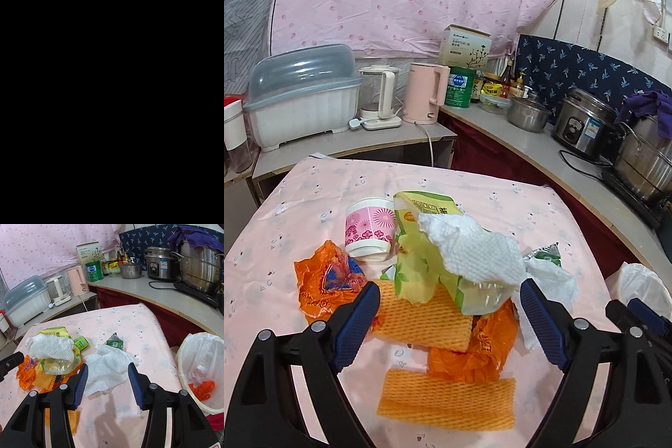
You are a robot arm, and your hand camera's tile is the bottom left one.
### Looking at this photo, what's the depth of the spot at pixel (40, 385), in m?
I'd estimate 0.19 m.

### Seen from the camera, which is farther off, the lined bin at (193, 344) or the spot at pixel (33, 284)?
That would be the spot at pixel (33, 284).

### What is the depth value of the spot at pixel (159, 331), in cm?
I'd estimate 32 cm.

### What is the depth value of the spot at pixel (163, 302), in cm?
I'd say 40 cm.

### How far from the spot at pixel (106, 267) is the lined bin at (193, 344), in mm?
approx 1019 mm

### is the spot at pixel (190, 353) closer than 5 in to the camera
No

